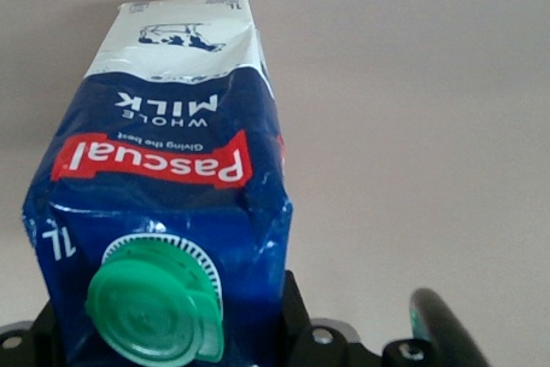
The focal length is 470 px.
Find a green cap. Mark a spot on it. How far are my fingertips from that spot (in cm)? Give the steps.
Where the fingertips would meet: at (179, 289), depth ≈ 16.4 cm
Green cap: at (156, 312), depth ≈ 10.8 cm
Forward = object depth − fingertip depth = 10.8 − 16.4 = -5.6 cm
Right of the fingertips ≈ -0.2 cm
Down from the fingertips ≈ -1.5 cm
Straight-line distance = √(forward² + right² + down²) = √((-5.6)² + (-0.2)² + (-1.5)²) = 5.8 cm
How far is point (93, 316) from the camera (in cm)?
11.1
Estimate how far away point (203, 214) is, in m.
0.11
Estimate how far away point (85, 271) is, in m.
0.12
